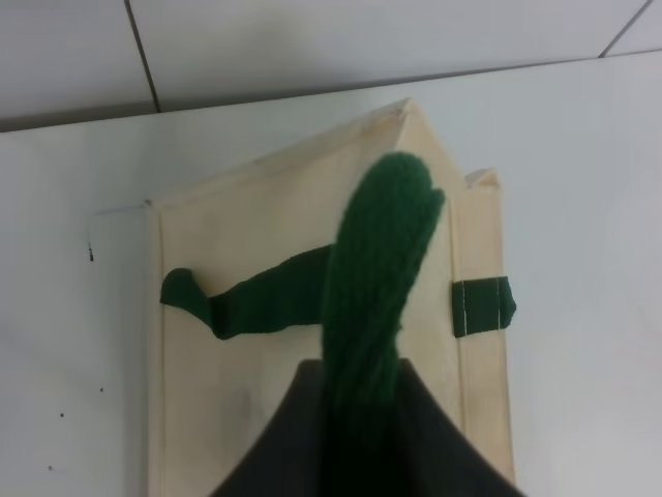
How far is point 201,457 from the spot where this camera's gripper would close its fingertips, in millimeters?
316

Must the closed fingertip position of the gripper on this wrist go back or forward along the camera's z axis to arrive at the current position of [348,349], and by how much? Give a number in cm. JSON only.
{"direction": "back", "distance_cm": 2.4}

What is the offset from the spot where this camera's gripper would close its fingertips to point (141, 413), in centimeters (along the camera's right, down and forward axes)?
(-13.8, 8.0, 31.0)

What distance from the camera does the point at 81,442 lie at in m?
0.424

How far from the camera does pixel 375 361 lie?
0.099 metres

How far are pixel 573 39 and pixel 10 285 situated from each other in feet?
1.566

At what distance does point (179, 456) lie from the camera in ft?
1.359

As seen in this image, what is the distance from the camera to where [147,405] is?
435 mm

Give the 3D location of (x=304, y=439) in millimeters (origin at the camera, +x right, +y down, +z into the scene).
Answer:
(-5, 27, 90)

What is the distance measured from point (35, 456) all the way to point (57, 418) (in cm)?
2.6

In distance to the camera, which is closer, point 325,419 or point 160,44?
point 325,419

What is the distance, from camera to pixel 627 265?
505mm

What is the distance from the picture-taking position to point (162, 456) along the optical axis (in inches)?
16.44

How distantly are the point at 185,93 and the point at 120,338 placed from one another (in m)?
0.199

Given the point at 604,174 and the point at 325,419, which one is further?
the point at 604,174

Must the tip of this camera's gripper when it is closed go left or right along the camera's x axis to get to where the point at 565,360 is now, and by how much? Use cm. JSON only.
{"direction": "right", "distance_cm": 16.9}

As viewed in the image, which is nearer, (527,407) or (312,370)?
(312,370)

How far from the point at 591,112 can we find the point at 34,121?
45.8cm

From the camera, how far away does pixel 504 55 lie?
1.742 ft

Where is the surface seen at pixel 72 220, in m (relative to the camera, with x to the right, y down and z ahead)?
(-0.191, -0.024, 0.456)

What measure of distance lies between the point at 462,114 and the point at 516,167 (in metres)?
0.062

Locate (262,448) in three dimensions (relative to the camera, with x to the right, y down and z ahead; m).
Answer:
(-0.011, 0.028, 0.089)

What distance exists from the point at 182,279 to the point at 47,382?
0.115 meters

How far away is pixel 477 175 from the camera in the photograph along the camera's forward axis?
503 millimetres

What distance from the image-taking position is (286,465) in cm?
8.5
